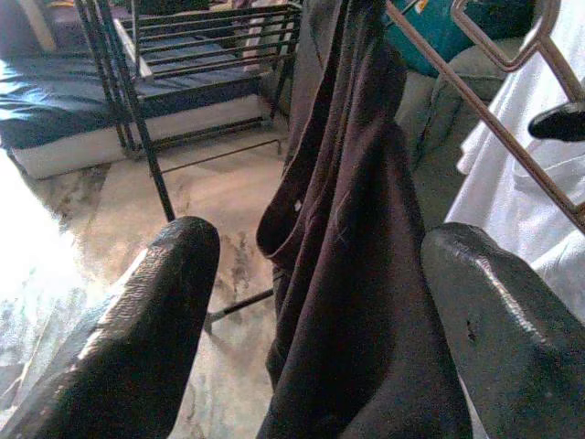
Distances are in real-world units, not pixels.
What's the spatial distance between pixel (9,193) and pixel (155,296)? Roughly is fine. About 1438 mm.
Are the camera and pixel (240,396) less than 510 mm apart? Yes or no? No.
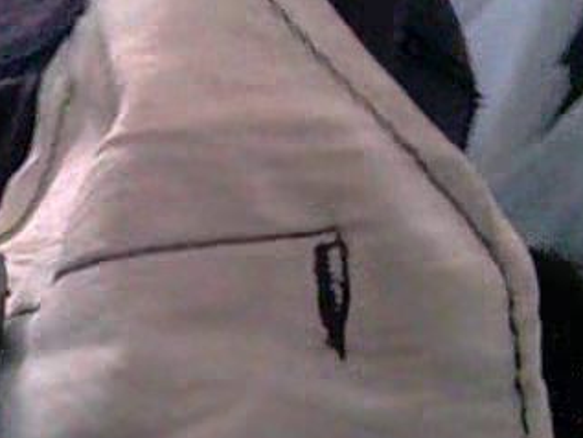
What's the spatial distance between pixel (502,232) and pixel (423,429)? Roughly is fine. About 23 mm.
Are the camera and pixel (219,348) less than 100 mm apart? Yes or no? Yes.
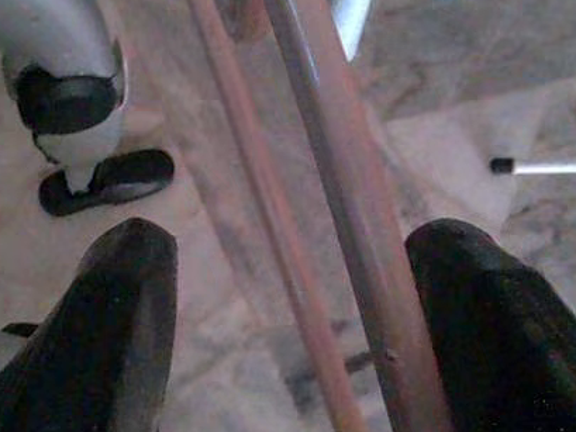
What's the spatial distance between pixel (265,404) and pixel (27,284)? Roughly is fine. About 365 mm.
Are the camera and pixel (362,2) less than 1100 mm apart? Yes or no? Yes.
